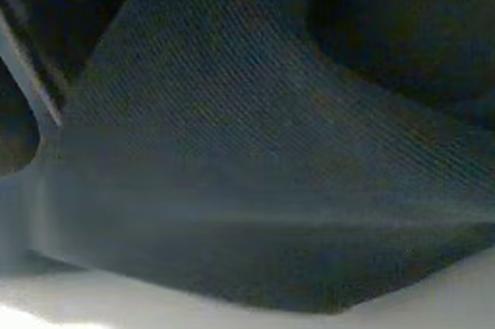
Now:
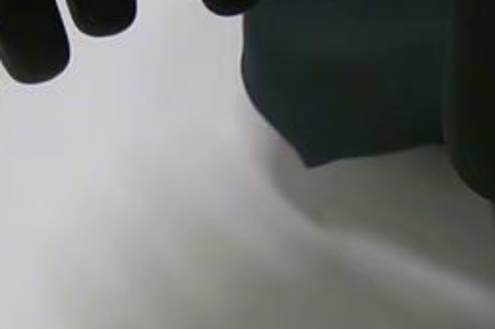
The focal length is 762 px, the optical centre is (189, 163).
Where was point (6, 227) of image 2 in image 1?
out of view
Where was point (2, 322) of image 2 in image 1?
out of view
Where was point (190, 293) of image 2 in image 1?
out of view
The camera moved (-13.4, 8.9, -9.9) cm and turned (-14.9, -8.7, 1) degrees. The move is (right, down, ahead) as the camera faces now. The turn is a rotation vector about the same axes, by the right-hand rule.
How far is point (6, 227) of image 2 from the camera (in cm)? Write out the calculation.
In image 1: out of view, so can't triangulate
Depth by eye ≈ 35.7 cm
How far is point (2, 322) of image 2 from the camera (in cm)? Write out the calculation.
In image 1: out of view, so can't triangulate
Depth by eye ≈ 31.1 cm
